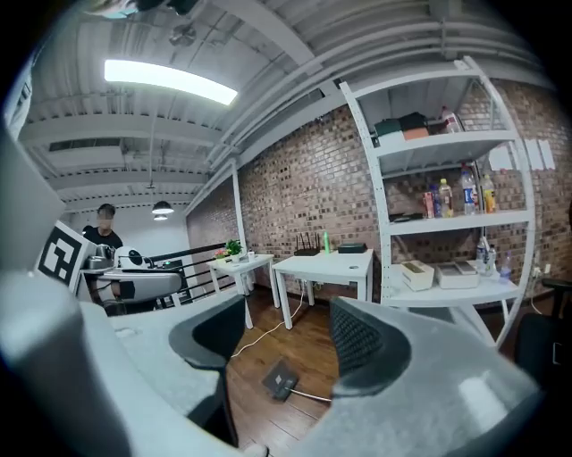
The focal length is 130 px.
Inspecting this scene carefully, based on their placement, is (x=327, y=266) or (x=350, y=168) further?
(x=350, y=168)

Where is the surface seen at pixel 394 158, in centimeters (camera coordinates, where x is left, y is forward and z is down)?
(-63.1, 61.5, -41.4)

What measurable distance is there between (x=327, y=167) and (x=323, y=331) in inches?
68.75

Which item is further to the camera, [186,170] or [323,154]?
[186,170]

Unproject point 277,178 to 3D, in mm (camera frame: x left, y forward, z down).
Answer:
(143, 1856, -725)

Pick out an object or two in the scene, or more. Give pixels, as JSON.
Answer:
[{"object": "dustpan", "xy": [280, 381]}]

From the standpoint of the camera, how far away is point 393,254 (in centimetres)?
106.7

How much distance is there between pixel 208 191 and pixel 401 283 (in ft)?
14.096

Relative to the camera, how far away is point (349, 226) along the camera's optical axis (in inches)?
51.95

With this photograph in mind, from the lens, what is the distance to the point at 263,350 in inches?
38.87

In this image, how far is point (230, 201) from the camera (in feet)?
8.894

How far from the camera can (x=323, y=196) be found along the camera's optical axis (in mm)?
1470

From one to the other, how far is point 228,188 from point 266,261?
197.5 centimetres

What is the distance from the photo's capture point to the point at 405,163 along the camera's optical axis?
734 mm

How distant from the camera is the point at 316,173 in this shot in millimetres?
1480

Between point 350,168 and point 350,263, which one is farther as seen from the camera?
point 350,168

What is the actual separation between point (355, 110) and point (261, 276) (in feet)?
8.181

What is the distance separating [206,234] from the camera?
3830 mm
